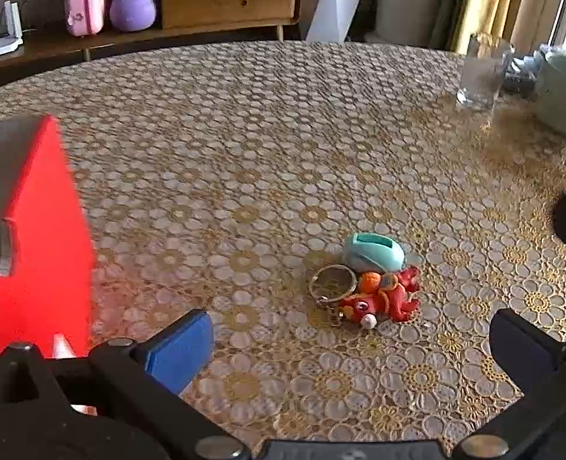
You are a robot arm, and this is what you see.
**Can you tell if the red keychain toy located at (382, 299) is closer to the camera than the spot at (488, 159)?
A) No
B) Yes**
B

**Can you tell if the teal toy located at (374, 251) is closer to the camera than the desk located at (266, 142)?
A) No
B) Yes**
B

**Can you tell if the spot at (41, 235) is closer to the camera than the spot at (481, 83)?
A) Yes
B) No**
A

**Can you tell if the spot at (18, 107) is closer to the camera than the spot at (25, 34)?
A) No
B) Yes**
B

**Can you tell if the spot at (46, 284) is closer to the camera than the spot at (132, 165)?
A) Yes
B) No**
A

